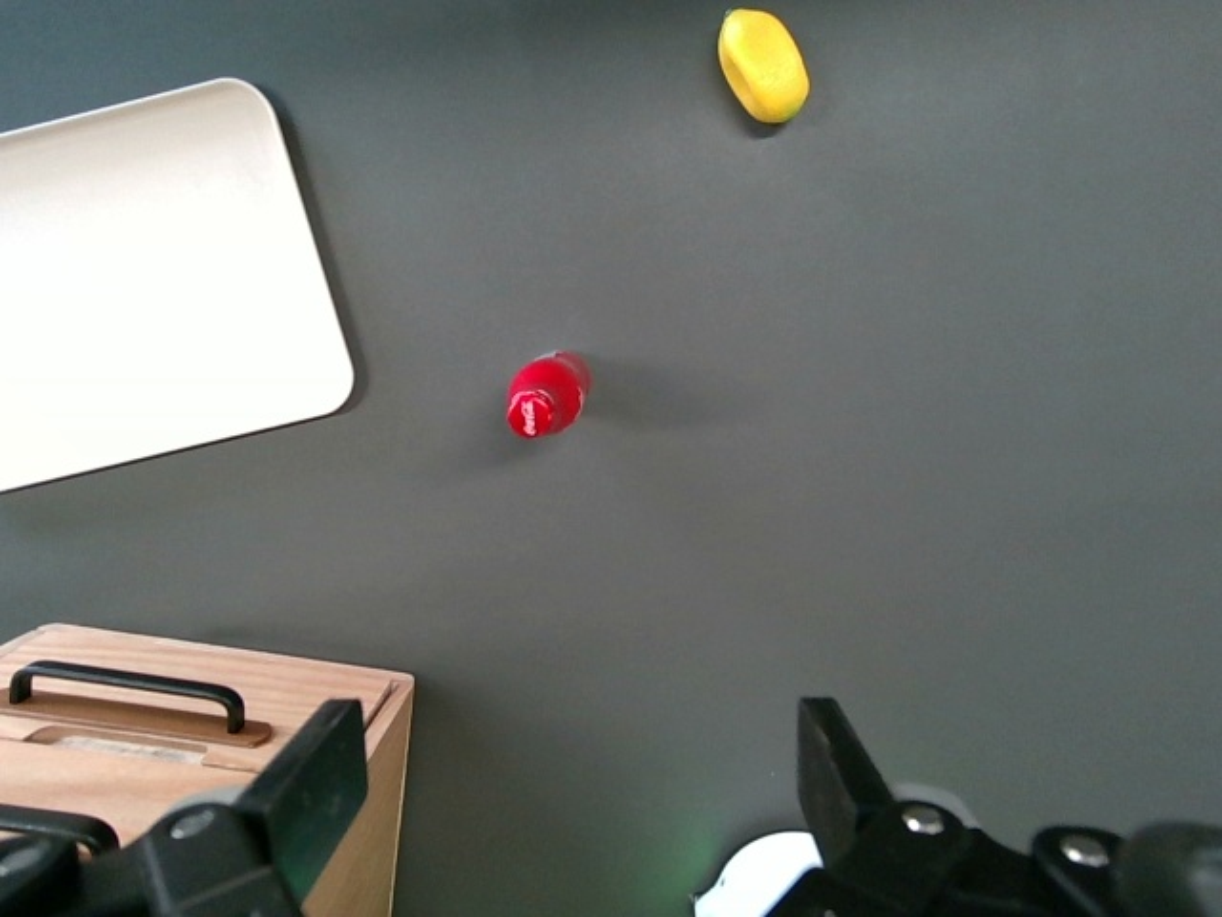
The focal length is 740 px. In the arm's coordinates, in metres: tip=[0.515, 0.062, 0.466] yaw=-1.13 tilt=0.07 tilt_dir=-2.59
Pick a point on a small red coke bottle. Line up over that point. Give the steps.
Small red coke bottle: pixel (548, 390)
Spot straight below the gripper: (605, 410)
Offset right in the picture ≈ -0.031 m
Offset up in the picture ≈ 0.035 m
Picture right, in the arm's axes = (cos(yaw), sin(yaw)) = (cos(-1.13), sin(-1.13)) = (0.427, -0.904)
Picture up, in the arm's axes = (-sin(yaw), cos(yaw)) = (0.904, 0.427)
Move = offset right * picture right + offset up * picture up = -0.031 * (0.427, -0.904) + 0.035 * (0.904, 0.427) = (0.018, 0.043) m
Goal = tip + move = (0.515, 0.062) + (0.018, 0.043) = (0.533, 0.105) m
Distance to move = sqrt(0.018^2 + 0.043^2) = 0.047 m
Already lined up (within 0.02 m)? 0.047 >= 0.02, so no
